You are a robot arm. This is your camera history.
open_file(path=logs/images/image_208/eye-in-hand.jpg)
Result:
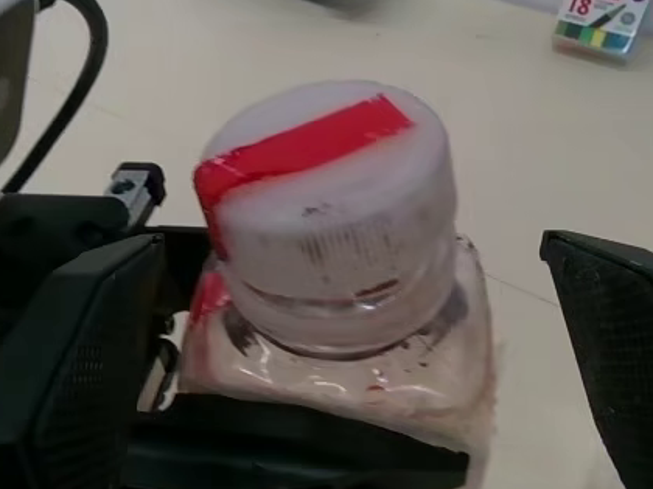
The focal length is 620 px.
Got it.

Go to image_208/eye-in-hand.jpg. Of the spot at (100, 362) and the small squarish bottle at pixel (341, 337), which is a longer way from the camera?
small squarish bottle at pixel (341, 337)

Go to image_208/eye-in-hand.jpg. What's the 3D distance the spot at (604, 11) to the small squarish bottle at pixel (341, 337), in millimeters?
533

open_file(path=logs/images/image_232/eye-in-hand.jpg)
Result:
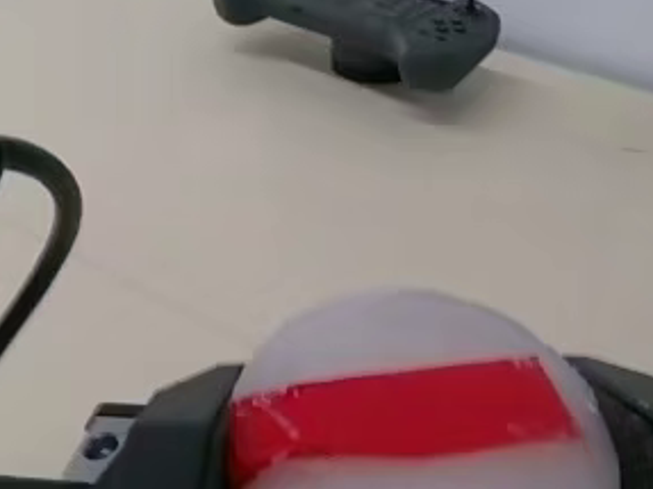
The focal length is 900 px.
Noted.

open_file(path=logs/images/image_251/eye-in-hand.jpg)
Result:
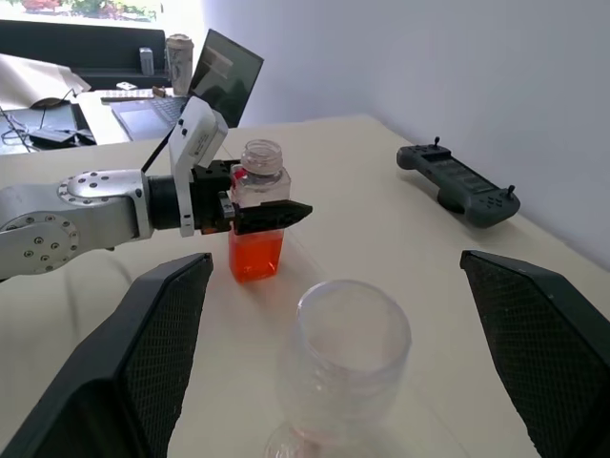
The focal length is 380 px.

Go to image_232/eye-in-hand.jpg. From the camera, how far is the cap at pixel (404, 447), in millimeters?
76

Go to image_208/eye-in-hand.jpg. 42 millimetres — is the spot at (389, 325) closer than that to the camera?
No.

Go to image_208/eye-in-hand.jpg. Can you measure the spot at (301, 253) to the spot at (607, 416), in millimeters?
46

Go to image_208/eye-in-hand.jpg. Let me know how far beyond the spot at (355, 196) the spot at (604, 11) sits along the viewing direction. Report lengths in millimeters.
439

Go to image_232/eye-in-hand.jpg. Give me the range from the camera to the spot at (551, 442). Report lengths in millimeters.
77

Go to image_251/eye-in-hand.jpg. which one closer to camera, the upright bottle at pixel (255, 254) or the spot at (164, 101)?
upright bottle at pixel (255, 254)

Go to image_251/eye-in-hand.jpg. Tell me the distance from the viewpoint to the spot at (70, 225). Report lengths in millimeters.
296

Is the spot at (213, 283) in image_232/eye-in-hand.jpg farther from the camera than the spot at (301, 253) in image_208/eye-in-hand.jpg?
Yes.

